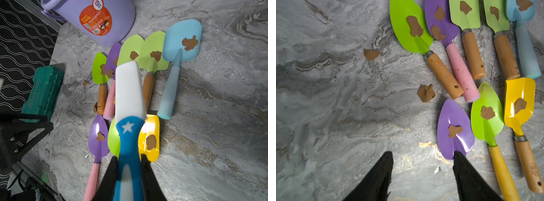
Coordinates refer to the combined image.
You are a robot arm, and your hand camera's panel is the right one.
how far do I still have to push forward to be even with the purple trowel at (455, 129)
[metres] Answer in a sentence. The along-axis distance from the fingertips to the purple trowel at (455, 129) works out to 0.094 metres.
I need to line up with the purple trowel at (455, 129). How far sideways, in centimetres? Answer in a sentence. The lateral shift required before the jaws line up with the purple trowel at (455, 129) is 5.7 centimetres to the right.
